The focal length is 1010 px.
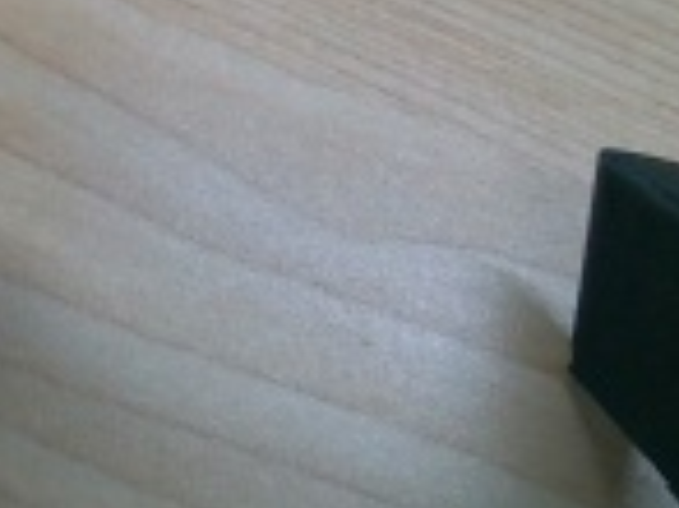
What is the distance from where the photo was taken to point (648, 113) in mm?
127

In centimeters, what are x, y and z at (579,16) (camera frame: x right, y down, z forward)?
(3.0, -3.0, 13.1)

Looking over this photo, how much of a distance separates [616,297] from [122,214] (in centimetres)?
5.1

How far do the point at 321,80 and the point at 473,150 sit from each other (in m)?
0.019

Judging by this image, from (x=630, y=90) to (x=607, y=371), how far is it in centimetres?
4.1

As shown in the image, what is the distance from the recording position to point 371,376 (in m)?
0.108

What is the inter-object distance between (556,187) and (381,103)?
0.86 inches

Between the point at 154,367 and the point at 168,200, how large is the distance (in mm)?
19

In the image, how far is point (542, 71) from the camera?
12.7cm

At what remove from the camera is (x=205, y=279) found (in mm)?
109

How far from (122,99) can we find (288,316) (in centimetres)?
3.3

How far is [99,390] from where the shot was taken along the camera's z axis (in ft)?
0.335

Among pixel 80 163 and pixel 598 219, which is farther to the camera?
pixel 80 163

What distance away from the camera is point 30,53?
0.381ft

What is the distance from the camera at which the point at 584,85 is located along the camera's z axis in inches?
5.00

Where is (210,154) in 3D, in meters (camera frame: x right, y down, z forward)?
(-0.015, -0.011, 0.115)

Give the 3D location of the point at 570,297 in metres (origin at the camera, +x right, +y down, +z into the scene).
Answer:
(0.024, 0.004, 0.115)

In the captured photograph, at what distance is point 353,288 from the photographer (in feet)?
0.365

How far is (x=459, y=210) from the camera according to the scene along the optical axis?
0.117m
